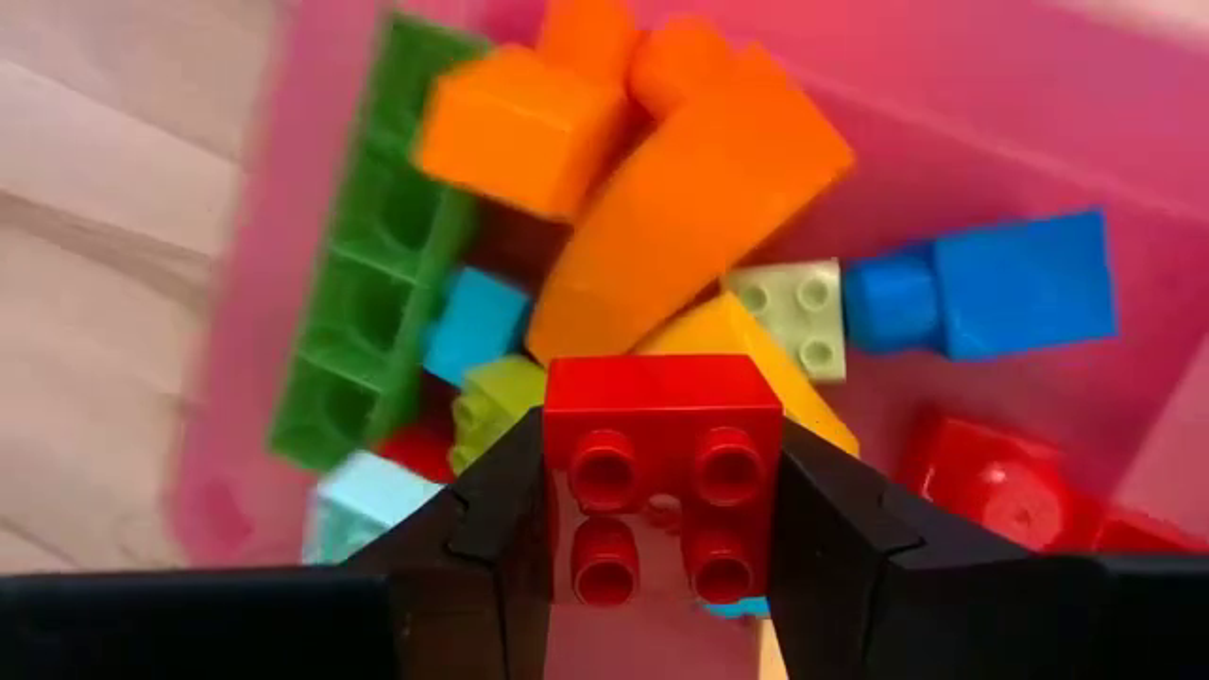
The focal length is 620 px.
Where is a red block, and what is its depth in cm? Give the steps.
Position in the image: (662, 424)
Endpoints: (567, 478), (773, 478)
Size in the image = 773 − 567 = 206 px
Physical size ≈ 2.8 cm
Depth = focal length × physical size / size in the image = 620 × 2.8 / 206 = 8.4 cm
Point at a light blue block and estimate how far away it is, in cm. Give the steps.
Position in the image: (476, 333)
Endpoints: (454, 383), (499, 281)
Size in the image = √((499 − 454)² + (383 − 281)²) = 111 px
Physical size ≈ 3.1 cm
Depth = focal length × physical size / size in the image = 620 × 3.1 / 111 = 17.3 cm
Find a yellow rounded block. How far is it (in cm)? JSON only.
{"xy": [715, 329], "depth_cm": 15.6}
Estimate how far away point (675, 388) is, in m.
0.090
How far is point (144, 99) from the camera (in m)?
0.211
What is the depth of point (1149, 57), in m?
0.163
